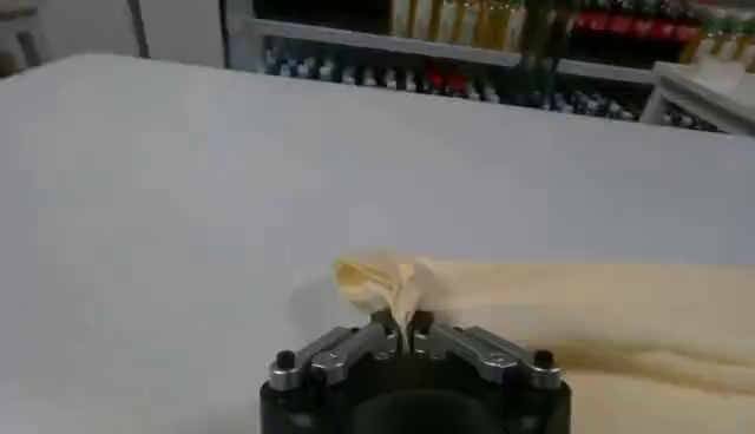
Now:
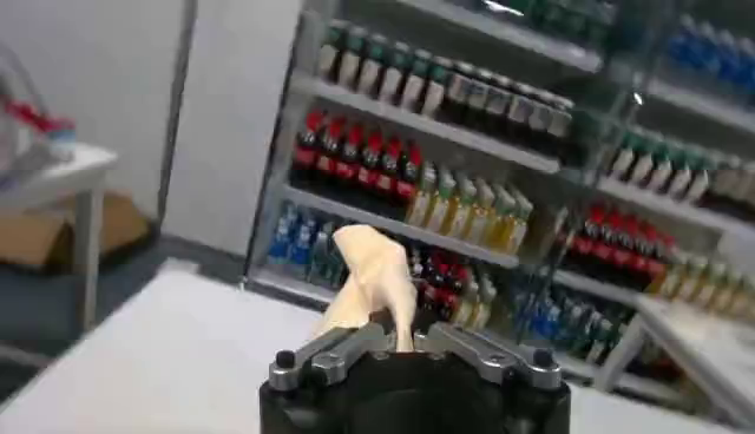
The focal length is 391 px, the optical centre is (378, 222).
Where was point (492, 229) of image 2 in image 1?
[485, 23]
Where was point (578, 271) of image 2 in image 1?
[591, 57]
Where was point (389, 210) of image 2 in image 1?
[368, 22]
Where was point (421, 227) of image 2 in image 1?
[406, 36]
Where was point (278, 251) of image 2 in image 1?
hidden
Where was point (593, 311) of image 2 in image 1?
[612, 104]
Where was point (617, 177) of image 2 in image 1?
out of view
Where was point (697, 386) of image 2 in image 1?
hidden
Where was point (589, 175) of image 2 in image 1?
out of view
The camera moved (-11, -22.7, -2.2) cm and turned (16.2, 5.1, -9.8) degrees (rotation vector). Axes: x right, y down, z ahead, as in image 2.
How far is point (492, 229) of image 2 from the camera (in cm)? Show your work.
Same point in image 1: (485, 23)
Lens distortion: small
Without the rotation = (485, 23) rotated by (-16.2, -5.1, 9.8) degrees = (461, 165)
Shift in y = 165 - 229 = -64 px
Pixels from centre = 165 - 222 = -57 px
Depth = (focal length * move down - pixels from centre * move ahead) / shift = (391 * (-22.7) - (-57) * (-2.2)) / (-64) = (-8875.7 - 125.4) / (-64) = -9001.1 / (-64) = 140.6 cm
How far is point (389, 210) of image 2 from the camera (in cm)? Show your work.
Same point in image 1: (368, 22)
Lens distortion: small
Without the rotation = (368, 22) rotated by (-16.2, -5.1, 9.8) degrees = (358, 144)
Shift in y = 144 - 210 = -66 px
Pixels from centre = 144 - 222 = -78 px
Depth = (focal length * move down - pixels from centre * move ahead) / shift = (391 * (-22.7) - (-78) * (-2.2)) / (-66) = (-8875.7 - 171.6) / (-66) = -9047.3 / (-66) = 137.1 cm
